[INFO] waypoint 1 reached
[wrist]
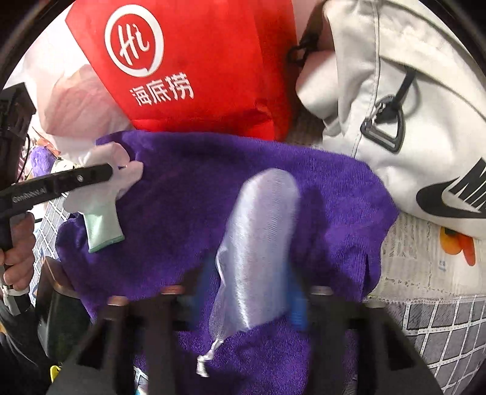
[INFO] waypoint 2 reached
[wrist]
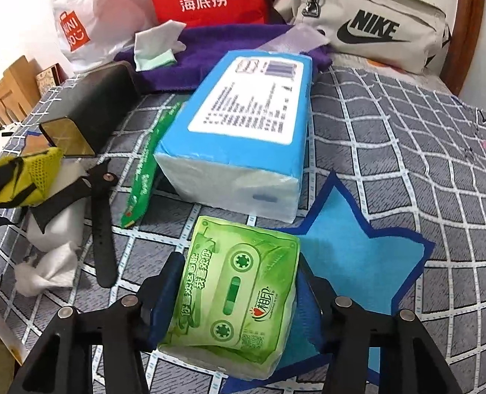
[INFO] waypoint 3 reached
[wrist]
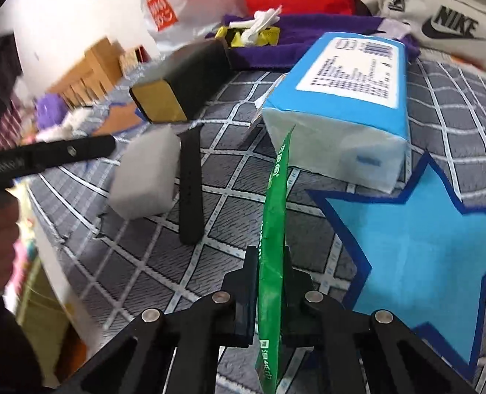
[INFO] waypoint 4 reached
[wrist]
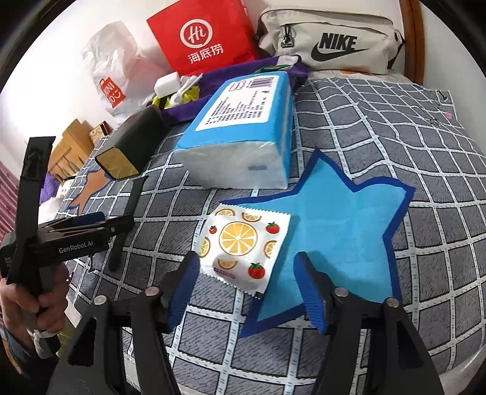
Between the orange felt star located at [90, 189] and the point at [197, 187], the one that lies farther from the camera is the orange felt star located at [90, 189].
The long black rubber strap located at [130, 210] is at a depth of 0.205 meters.
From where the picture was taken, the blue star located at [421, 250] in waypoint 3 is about 0.101 meters away.
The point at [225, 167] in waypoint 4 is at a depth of 0.151 meters.
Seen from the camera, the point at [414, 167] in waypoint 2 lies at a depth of 0.164 meters.
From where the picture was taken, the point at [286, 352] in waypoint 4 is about 0.085 meters away.
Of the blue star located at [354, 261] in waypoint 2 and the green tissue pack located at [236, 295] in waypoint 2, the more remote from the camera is the blue star.
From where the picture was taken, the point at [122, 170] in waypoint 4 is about 0.243 meters away.
